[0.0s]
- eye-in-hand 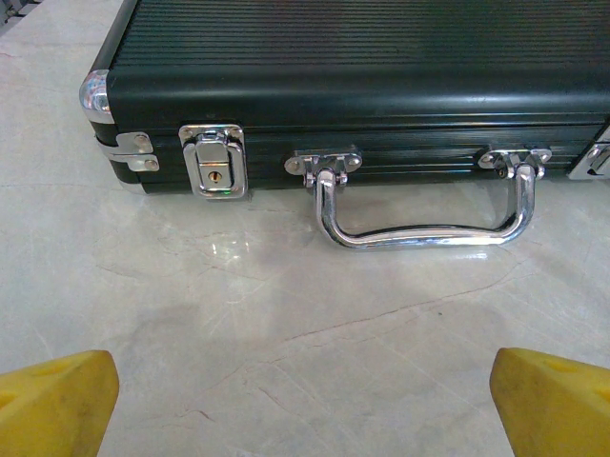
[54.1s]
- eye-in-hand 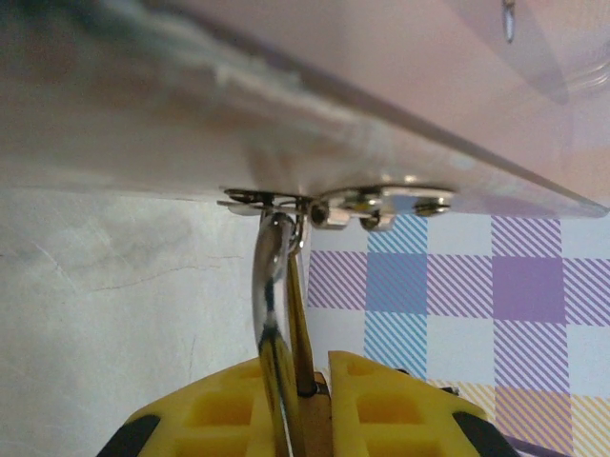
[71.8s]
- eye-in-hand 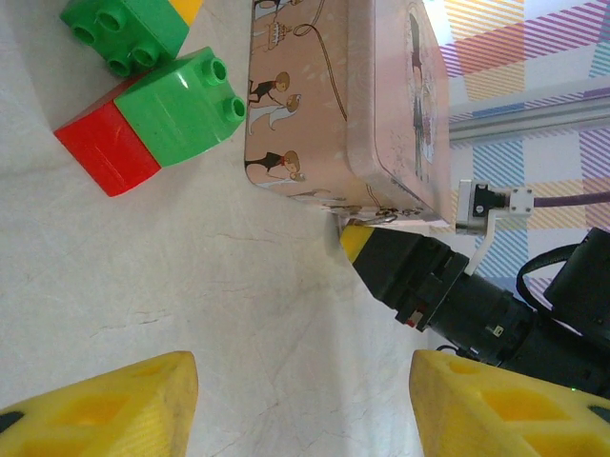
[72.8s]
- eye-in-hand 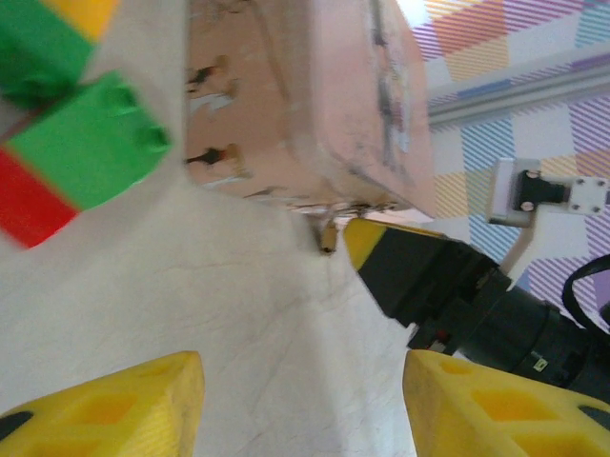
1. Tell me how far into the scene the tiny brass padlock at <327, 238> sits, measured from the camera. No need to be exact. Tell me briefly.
Maybe 32 cm.
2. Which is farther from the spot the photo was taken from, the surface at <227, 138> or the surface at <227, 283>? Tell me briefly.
Looks like the surface at <227, 283>.
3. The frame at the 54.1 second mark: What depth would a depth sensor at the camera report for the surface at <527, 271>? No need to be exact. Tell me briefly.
Close to 52 cm.
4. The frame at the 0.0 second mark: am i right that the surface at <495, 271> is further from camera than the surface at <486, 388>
yep
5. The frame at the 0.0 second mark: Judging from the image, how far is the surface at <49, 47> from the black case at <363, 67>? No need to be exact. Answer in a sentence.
My estimate is 27 cm.
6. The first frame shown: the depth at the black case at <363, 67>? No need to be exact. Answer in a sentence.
Its depth is about 16 cm.
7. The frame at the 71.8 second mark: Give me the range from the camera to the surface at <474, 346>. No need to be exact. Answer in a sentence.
Its depth is about 26 cm.
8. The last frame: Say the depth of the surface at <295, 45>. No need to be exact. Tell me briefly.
Roughly 17 cm.
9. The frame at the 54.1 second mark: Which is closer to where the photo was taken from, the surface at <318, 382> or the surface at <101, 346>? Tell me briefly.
The surface at <318, 382>, I think.
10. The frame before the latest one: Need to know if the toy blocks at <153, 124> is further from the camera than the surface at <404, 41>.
nope
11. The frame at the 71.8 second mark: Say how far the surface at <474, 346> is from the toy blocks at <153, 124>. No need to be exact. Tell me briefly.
Looks like 25 cm.
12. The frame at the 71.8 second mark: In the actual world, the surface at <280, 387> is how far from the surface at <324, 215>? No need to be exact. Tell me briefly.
Just about 14 cm.
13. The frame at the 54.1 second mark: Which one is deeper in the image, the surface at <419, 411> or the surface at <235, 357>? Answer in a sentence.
The surface at <235, 357> is deeper.
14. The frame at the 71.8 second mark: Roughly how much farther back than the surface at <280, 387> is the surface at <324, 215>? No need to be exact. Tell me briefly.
Approximately 7 cm.
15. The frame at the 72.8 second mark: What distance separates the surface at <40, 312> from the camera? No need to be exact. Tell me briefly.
Close to 14 cm.
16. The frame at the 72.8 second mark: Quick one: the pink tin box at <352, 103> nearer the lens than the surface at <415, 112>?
yep
